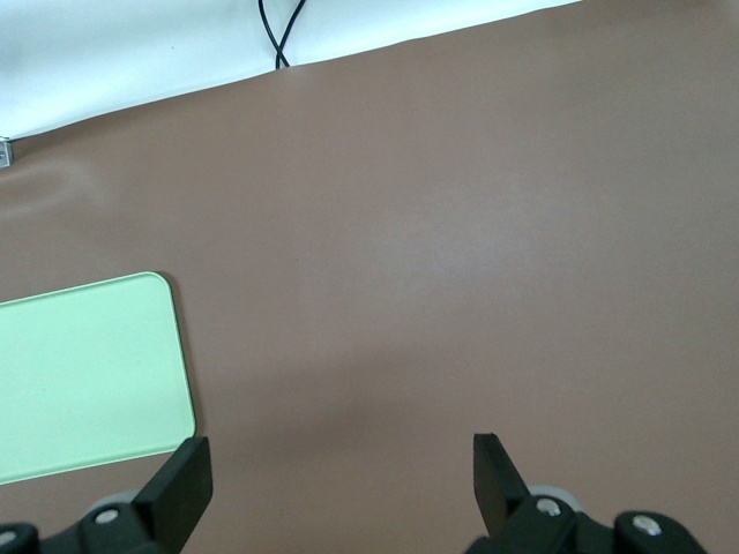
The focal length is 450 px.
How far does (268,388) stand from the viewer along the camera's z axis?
25.72 inches

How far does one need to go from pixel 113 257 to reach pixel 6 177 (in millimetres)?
220

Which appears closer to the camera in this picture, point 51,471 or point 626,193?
point 626,193

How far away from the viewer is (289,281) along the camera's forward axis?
655 mm

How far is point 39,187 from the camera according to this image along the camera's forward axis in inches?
27.04

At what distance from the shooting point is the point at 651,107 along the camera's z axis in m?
0.62

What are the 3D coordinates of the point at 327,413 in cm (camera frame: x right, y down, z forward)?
(-6.5, 19.5, 64.6)

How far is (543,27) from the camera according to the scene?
2.093 feet

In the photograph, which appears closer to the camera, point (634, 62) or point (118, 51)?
point (634, 62)

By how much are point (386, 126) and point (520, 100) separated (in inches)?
7.68

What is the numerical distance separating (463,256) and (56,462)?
680 mm

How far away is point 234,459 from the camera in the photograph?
65.4 centimetres

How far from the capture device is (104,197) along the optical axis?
67.9 centimetres

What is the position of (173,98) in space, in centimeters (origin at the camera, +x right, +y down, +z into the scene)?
(-30.2, -27.4, 67.5)

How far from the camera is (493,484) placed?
12.3 cm

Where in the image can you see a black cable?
[280, 49]

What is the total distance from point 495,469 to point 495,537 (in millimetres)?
33
